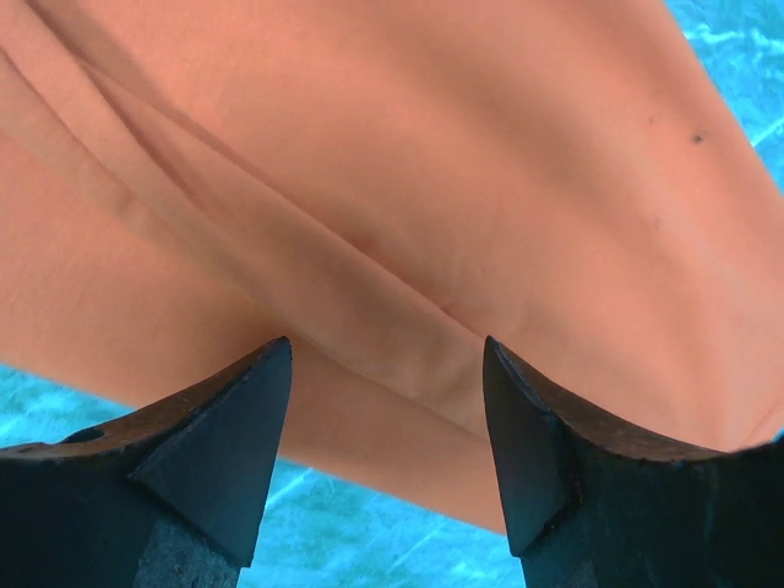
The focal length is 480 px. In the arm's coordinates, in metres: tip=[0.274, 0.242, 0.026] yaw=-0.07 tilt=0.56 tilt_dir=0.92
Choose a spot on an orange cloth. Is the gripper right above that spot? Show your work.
Orange cloth: pixel (363, 180)
Spot straight below the gripper: (373, 332)
Gap right in the image ≈ -0.002 m
Gap up in the image ≈ 0.050 m
Image right, in the arm's axes = (cos(yaw), sin(yaw)) = (cos(-0.07), sin(-0.07)) = (0.998, -0.070)
Image up, in the arm's axes = (-sin(yaw), cos(yaw)) = (0.070, 0.998)
Move = gap right × image right + gap up × image up = -0.002 × (0.998, -0.070) + 0.050 × (0.070, 0.998) = (0.002, 0.050) m
Goal = tip + move = (0.274, 0.242) + (0.002, 0.050) = (0.276, 0.292) m
Length of the move = √(0.002² + 0.050²) = 0.050 m
Lined up (within 0.02 m)? 0.050 ≥ 0.02, so no
